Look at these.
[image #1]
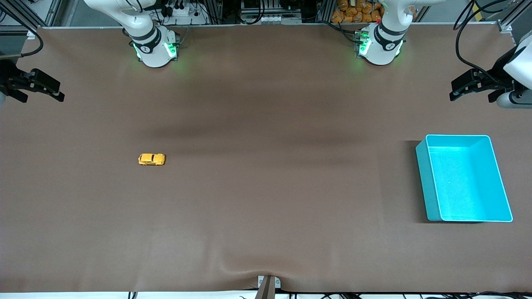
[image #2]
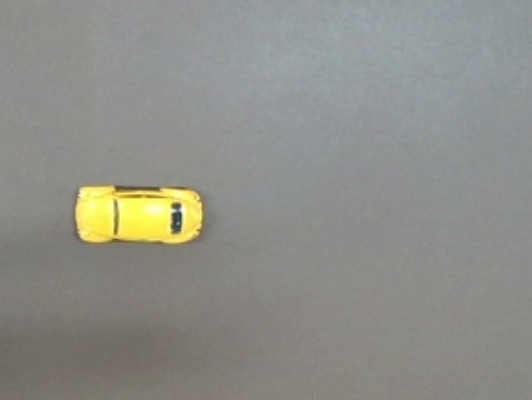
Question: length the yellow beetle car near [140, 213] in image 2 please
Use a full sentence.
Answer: The longest side of the yellow beetle car near [140, 213] in image 2 is approximately 10.5 cm.

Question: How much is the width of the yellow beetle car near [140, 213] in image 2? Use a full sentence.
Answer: A grasp on the yellow beetle car near [140, 213] in image 2 requires a jaw opening of about 4.4 cm.

